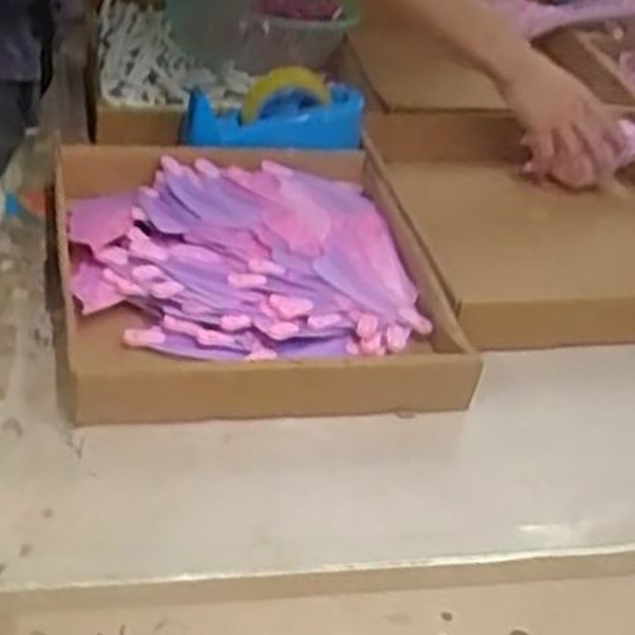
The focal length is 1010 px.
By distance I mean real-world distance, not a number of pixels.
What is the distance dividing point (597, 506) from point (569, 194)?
0.556 m

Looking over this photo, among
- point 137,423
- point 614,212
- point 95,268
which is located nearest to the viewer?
point 137,423

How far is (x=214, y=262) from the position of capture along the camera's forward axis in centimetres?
98.0

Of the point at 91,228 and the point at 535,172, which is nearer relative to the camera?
the point at 91,228

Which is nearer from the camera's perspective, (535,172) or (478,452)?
(478,452)

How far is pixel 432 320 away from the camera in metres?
0.967

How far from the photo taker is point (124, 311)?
93.3 cm

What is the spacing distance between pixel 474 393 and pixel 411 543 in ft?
0.660

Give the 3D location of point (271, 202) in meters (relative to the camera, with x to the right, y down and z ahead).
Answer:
(-0.049, -0.117, 1.055)

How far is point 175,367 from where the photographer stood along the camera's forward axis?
0.839 m

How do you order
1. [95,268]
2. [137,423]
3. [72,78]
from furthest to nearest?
[72,78]
[95,268]
[137,423]

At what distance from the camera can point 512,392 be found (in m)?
0.957

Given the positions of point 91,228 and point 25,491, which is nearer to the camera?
point 25,491

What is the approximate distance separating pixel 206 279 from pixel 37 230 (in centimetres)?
24.0

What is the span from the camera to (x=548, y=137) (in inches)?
48.46

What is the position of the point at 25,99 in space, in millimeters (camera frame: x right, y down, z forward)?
(-332, -247, 1149)

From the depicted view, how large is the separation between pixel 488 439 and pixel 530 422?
0.202 feet

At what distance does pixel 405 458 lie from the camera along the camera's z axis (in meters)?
0.837

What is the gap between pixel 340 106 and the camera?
3.802 ft

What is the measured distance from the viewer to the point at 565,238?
121.8 centimetres

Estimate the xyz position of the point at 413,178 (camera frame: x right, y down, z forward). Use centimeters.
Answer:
(11.1, -16.2, 123.6)

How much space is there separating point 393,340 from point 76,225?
35.8cm

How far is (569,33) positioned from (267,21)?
479 mm
